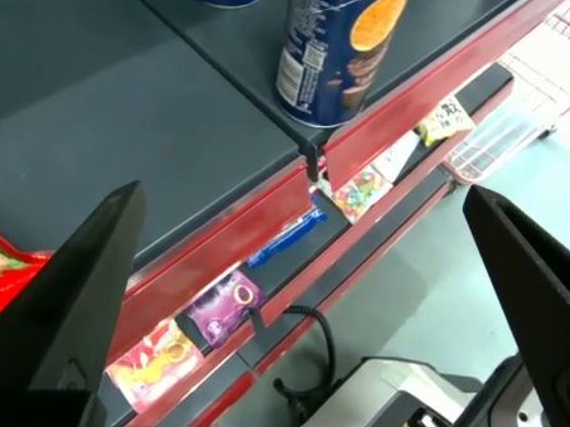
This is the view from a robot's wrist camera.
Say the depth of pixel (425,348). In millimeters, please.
1207 mm
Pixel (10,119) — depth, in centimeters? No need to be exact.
26 cm
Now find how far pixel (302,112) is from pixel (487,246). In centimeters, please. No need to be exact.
19 cm
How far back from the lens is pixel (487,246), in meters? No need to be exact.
0.12 m
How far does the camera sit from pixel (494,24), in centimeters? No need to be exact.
38 cm
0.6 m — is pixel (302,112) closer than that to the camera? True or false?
true
